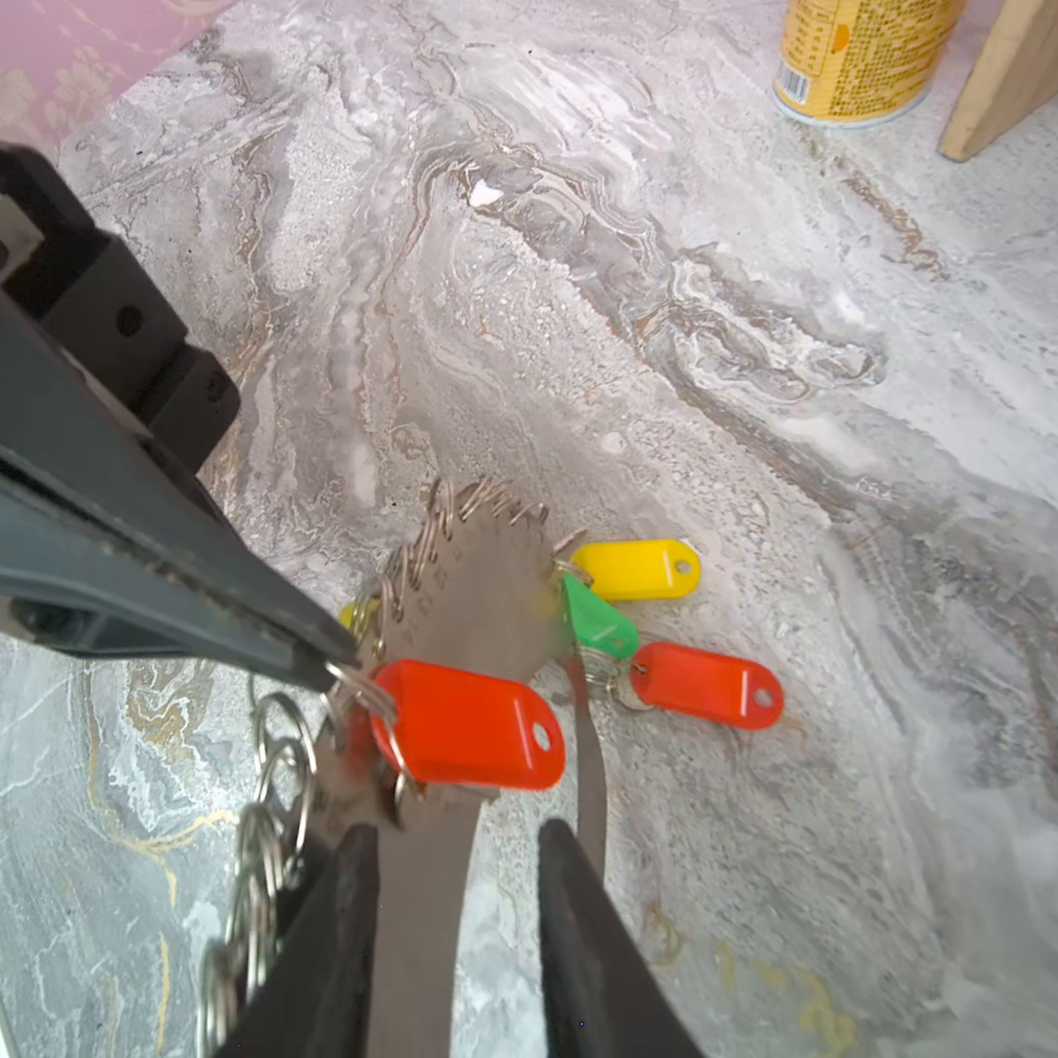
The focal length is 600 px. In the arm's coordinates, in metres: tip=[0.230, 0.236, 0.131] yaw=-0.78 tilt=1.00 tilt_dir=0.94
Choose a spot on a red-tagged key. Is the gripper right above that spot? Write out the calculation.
Red-tagged key: pixel (474, 729)
Spot straight below the gripper: (531, 864)
Error right in the image ≈ 0.006 m (measured parallel to the ground, though from here the point appears left of the landing spot)
Error up in the image ≈ 0.017 m
Image right, in the arm's axes = (cos(yaw), sin(yaw)) = (cos(-0.78), sin(-0.78)) = (0.711, -0.703)
Image up, in the arm's axes = (-sin(yaw), cos(yaw)) = (0.703, 0.711)
Move = error right × image right + error up × image up = 0.006 × (0.711, -0.703) + 0.017 × (0.703, 0.711) = (0.016, 0.008) m
New position = tip + move = (0.230, 0.236) + (0.016, 0.008) = (0.246, 0.244) m
Distance to move = √(0.016² + 0.008²) = 0.018 m
Lined up (within 0.02 m)? 0.018 < 0.02, so yes
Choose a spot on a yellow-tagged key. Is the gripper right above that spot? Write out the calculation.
Yellow-tagged key: pixel (638, 567)
Spot straight below the gripper: (531, 864)
Error right in the image ≈ 0.047 m
Error up in the image ≈ 0.087 m
Image right, in the arm's axes = (cos(yaw), sin(yaw)) = (cos(-0.78), sin(-0.78)) = (0.711, -0.703)
Image up, in the arm's axes = (-sin(yaw), cos(yaw)) = (0.703, 0.711)
Move = error right × image right + error up × image up = 0.047 × (0.711, -0.703) + 0.087 × (0.703, 0.711) = (0.095, 0.029) m
New position = tip + move = (0.230, 0.236) + (0.095, 0.029) = (0.325, 0.265) m
Distance to move = √(0.095² + 0.029²) = 0.099 m
Lined up (within 0.02 m)? 0.099 ≥ 0.02, so no
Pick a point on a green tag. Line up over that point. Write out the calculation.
Green tag: pixel (603, 629)
Spot straight below the gripper: (531, 864)
Error right in the image ≈ 0.032 m
Error up in the image ≈ 0.063 m
Image right, in the arm's axes = (cos(yaw), sin(yaw)) = (cos(-0.78), sin(-0.78)) = (0.711, -0.703)
Image up, in the arm's axes = (-sin(yaw), cos(yaw)) = (0.703, 0.711)
Move = error right × image right + error up × image up = 0.032 × (0.711, -0.703) + 0.063 × (0.703, 0.711) = (0.067, 0.022) m
New position = tip + move = (0.230, 0.236) + (0.067, 0.022) = (0.297, 0.258) m
Distance to move = √(0.067² + 0.022²) = 0.071 m
Already lined up (within 0.02 m)? 0.071 ≥ 0.02, so no
